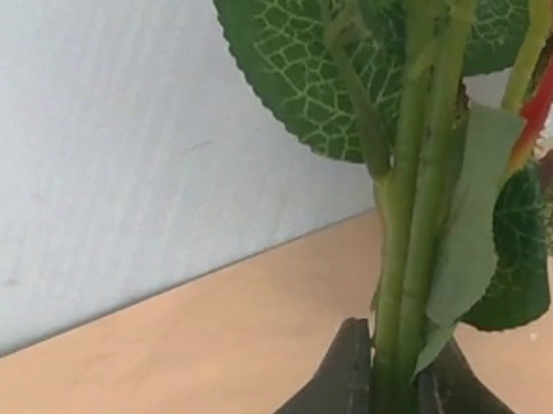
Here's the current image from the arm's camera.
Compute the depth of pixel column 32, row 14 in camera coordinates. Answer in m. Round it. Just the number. 0.16
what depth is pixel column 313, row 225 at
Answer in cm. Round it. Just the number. 17
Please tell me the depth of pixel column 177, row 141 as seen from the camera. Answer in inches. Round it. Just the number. 7
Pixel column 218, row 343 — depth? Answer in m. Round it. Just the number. 0.18
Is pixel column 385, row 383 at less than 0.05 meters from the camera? no
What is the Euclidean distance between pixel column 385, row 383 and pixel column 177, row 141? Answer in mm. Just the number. 79
